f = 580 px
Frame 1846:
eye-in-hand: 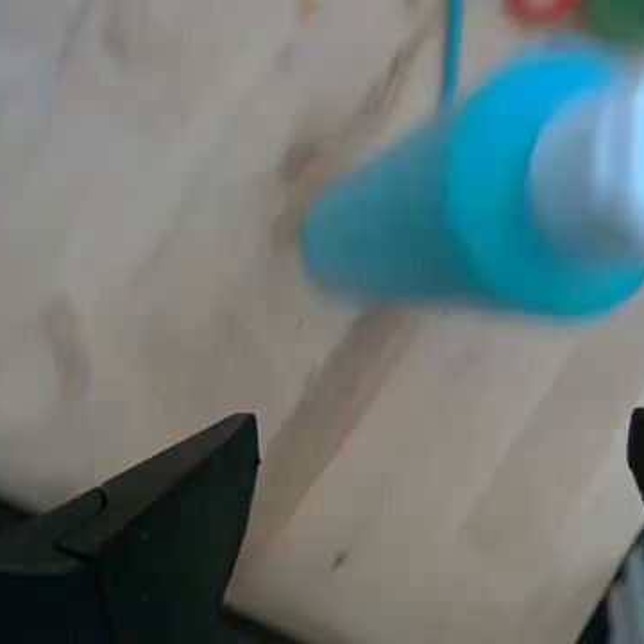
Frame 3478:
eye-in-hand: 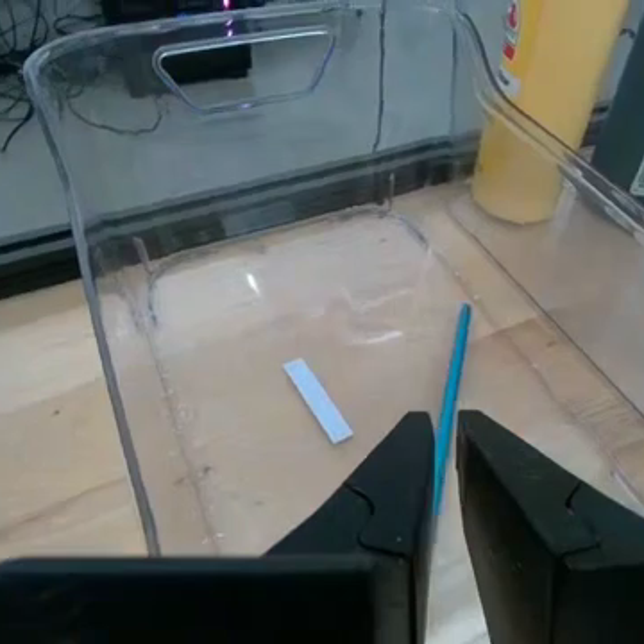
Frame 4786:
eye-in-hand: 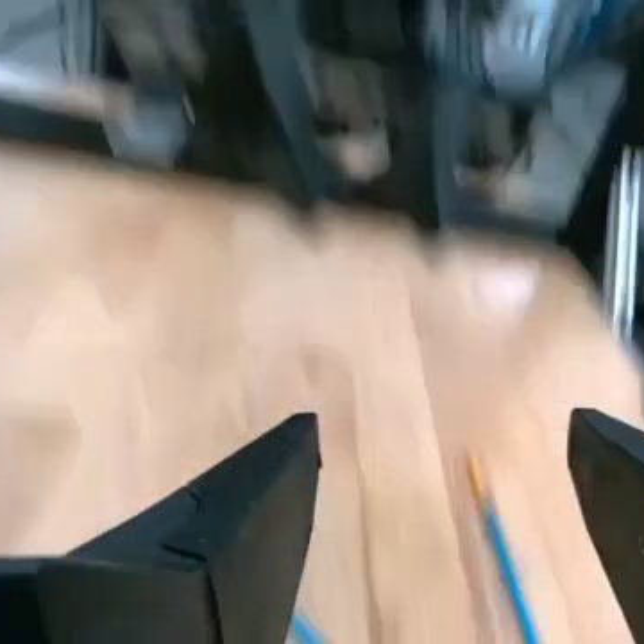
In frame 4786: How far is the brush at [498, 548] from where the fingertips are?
about 20 cm
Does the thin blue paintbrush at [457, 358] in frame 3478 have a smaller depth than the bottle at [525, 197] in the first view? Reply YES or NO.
NO
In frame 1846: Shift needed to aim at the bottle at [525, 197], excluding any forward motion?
right by 1 cm and up by 4 cm
